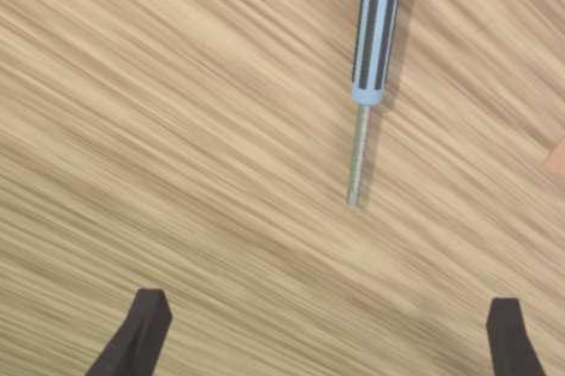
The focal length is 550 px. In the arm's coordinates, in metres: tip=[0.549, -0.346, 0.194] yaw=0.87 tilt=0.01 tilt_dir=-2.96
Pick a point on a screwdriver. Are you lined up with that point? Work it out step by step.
Screwdriver: at (371, 59)
Spot straight below the gripper: (352, 62)
Gap right in the image ~ 0.009 m
Gap up in the image ~ 0.009 m
Image right, in the arm's axes = (cos(yaw), sin(yaw)) = (cos(0.87), sin(0.87)) = (0.645, 0.764)
Image up, in the arm's axes = (-sin(yaw), cos(yaw)) = (-0.764, 0.645)
Move = gap right * image right + gap up * image up = 0.009 * (0.645, 0.764) + 0.009 * (-0.764, 0.645) = (-0.001, 0.013) m
Goal = tip + move = (0.549, -0.346) + (-0.001, 0.013) = (0.548, -0.333) m
Distance to move = sqrt((-0.001)**2 + 0.013**2) = 0.013 m
Lined up (within 0.02 m)? 0.013 < 0.02, so yes
